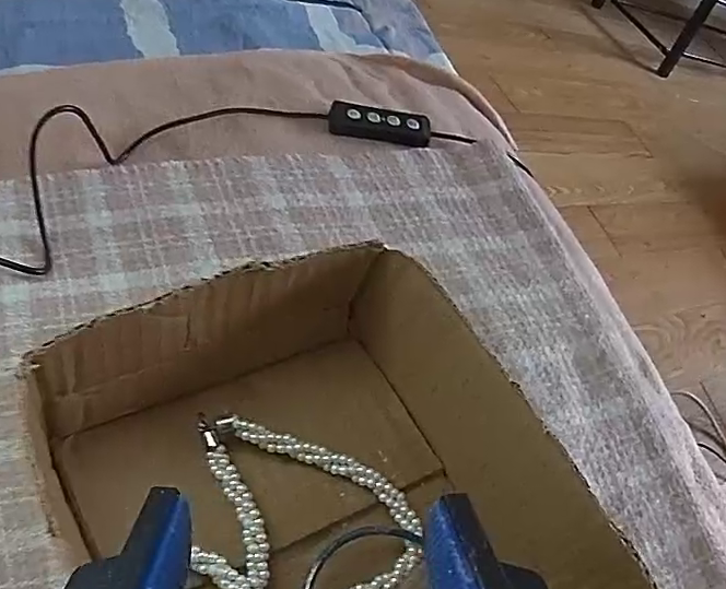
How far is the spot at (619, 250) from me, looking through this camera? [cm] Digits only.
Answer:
100.6
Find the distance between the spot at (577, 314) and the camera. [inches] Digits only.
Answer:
15.1
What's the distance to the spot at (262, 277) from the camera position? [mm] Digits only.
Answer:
259
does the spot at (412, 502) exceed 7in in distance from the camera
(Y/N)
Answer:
Y.
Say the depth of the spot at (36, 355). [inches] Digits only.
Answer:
8.2
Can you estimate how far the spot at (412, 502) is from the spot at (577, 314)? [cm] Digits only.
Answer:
16.7
